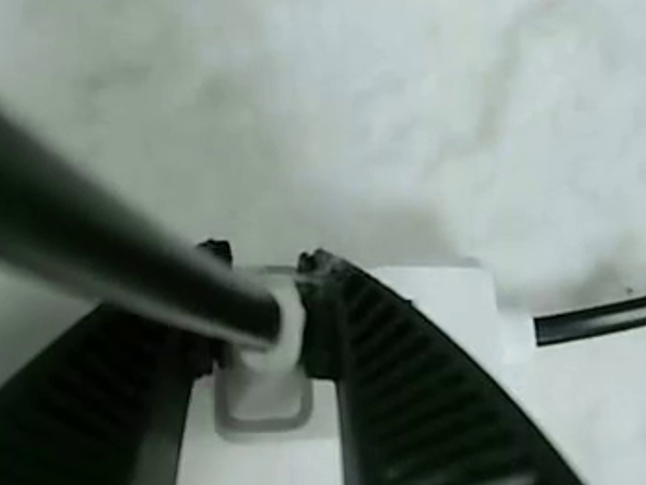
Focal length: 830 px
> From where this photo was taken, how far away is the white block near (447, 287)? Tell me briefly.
Depth: 146 mm.
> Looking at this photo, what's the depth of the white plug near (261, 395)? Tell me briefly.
I'd estimate 126 mm.
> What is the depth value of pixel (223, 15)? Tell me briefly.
It's about 169 mm away.
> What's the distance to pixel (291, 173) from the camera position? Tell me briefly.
The camera is 165 mm from pixel (291, 173).
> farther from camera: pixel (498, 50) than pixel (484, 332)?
yes
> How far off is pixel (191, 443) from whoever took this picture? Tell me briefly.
Maybe 157 mm.
